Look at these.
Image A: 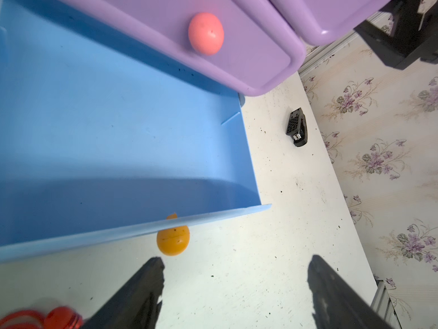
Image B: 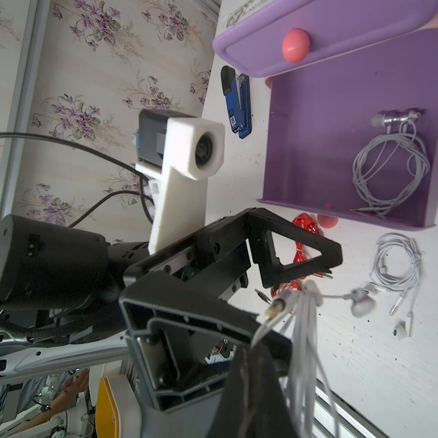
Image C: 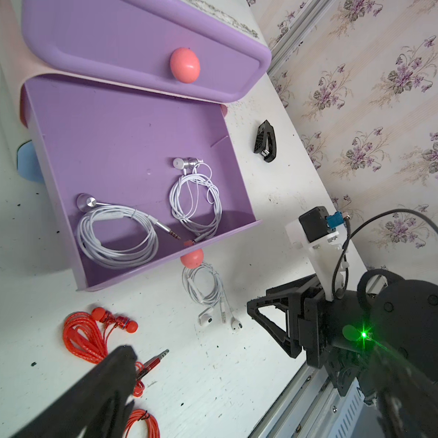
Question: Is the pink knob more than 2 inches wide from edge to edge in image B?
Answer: No

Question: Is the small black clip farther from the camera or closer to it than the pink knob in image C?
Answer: Farther

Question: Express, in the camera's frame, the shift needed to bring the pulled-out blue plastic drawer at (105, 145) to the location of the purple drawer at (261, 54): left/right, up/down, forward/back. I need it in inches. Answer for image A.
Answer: 4.9 inches to the right, 2.9 inches up, 0.5 inches forward

